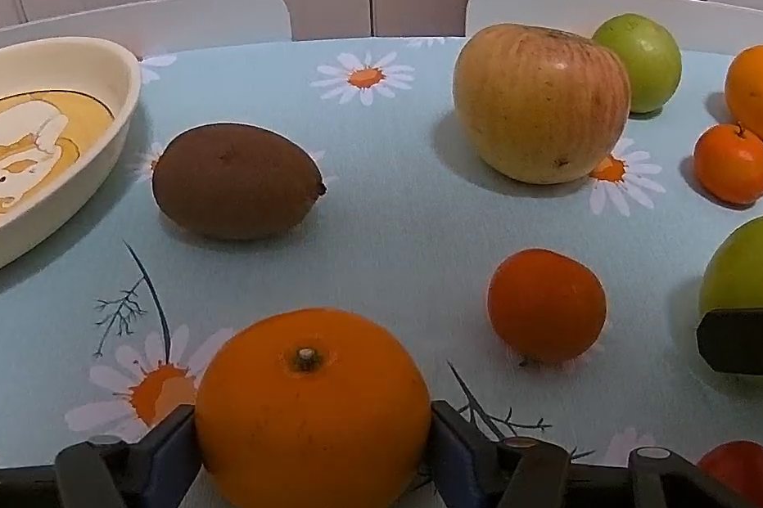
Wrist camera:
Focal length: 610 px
### From the viewpoint of someone facing the lens, which side is the green fruit at pixel <647, 49> on when compared to the brown kiwi, left or right?
left

### Which side of the orange at pixel <310, 406>, left or right as the camera sees it, would you poke so that it slides closer to the green fruit at pixel <647, 49>?
left

### With pixel columns counted from the left edge, is the centre column minus the brown kiwi's column positive or negative?
positive

### If someone wrongly assumed the green fruit at pixel <647, 49> and the orange at pixel <310, 406> were equally far from the camera, would they underestimate or overestimate how big the orange at pixel <310, 406> is compared with the green fruit at pixel <647, 49>?
overestimate

